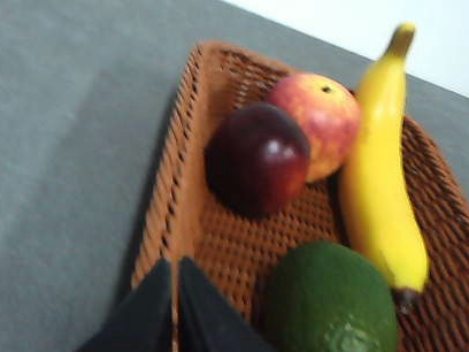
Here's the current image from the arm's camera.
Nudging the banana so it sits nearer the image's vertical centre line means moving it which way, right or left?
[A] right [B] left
[B]
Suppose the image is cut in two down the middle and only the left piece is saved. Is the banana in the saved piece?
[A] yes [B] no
[B]
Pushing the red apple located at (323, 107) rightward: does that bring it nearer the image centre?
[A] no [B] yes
[A]
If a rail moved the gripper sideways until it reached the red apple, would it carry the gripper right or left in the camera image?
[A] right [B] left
[A]
